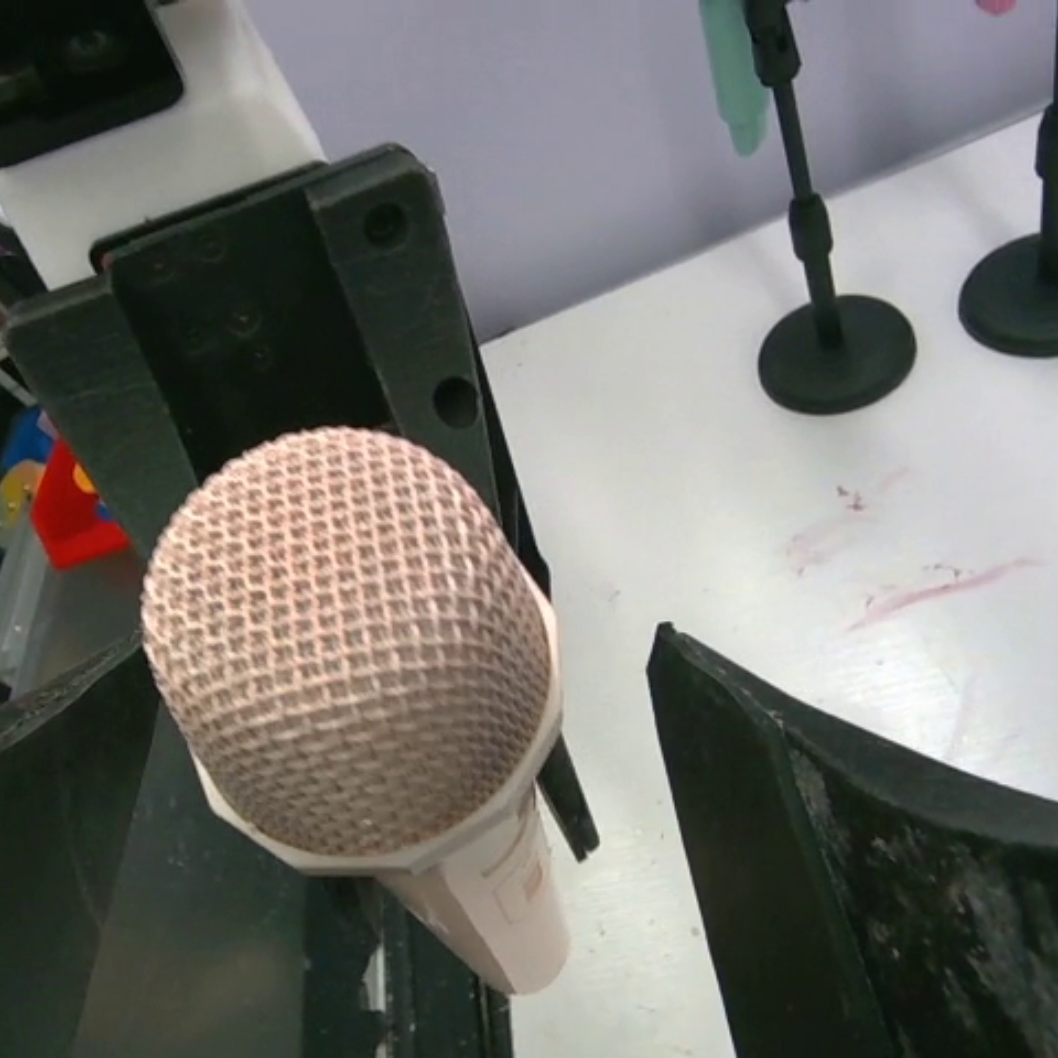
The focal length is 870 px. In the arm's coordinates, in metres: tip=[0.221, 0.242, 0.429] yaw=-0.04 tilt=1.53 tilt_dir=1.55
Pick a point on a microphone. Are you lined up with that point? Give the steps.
Microphone: at (349, 627)
Spot straight below the gripper: (785, 1008)
Gap right in the picture ≈ 0.023 m (as if seen from straight overhead; perspective puts the point's pixel left of the landing spot)
Gap up in the picture ≈ -0.031 m (as if seen from straight overhead; perspective puts the point's pixel above the landing spot)
Picture right, in the arm's axes = (cos(yaw), sin(yaw)) = (cos(-0.04), sin(-0.04)) = (0.999, -0.040)
Picture up, in the arm's axes = (-sin(yaw), cos(yaw)) = (0.040, 0.999)
Move = gap right × picture right + gap up × picture up = 0.023 × (0.999, -0.040) + (-0.031) × (0.040, 0.999) = (0.022, -0.032) m
Goal = tip + move = (0.221, 0.242) + (0.022, -0.032) = (0.243, 0.210) m
Distance to move = √(0.022² + (-0.032)²) = 0.039 m
Lined up (within 0.02 m)? 0.039 ≥ 0.02, so no
